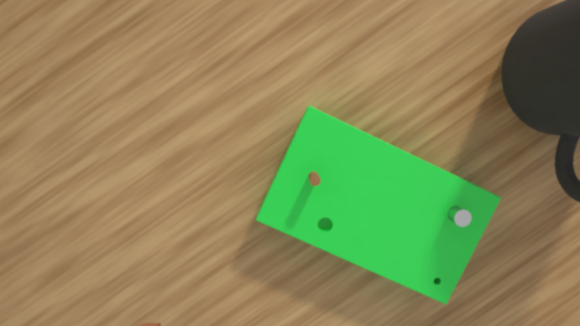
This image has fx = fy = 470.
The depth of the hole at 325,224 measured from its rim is 0.6 cm.
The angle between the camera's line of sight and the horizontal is 85°.
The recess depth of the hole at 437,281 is 0.6 cm.
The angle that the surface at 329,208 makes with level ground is 0°.
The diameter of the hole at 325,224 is 0.9 cm.
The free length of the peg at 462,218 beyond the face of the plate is 1.2 cm.
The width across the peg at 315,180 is 0.6 cm.
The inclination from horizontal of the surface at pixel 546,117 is 90°.
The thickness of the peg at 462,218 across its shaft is 1.0 cm.
